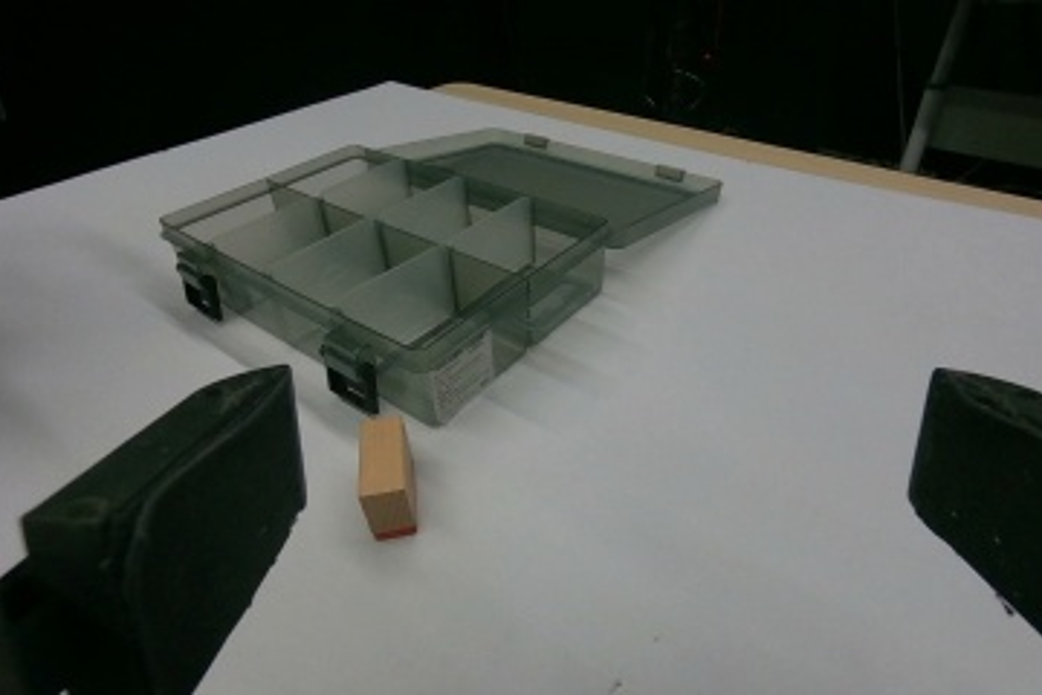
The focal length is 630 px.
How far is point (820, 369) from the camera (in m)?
0.278
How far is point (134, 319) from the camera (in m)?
0.324
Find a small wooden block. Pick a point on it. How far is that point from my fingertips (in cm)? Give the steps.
Where the fingertips would meet: pixel (598, 383), depth ≈ 11.2 cm
Small wooden block: pixel (386, 461), depth ≈ 20.9 cm
Forward = object depth − fingertip depth = 20.9 − 11.2 = 9.7 cm
Right of the fingertips ≈ -6.3 cm
Down from the fingertips ≈ 3.2 cm
Distance = √(forward² + right² + down²) = √(9.7² + (-6.3)² + 3.2²) = 12.0 cm
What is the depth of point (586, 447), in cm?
24.6
